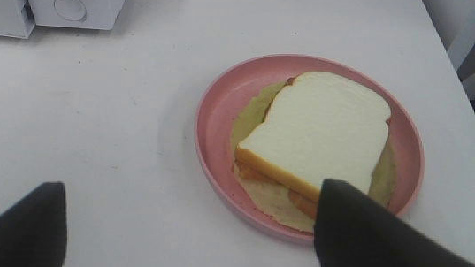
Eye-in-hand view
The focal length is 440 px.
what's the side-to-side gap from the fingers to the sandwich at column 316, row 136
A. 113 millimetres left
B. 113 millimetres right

B

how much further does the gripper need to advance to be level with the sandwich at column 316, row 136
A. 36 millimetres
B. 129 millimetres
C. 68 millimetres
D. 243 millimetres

D

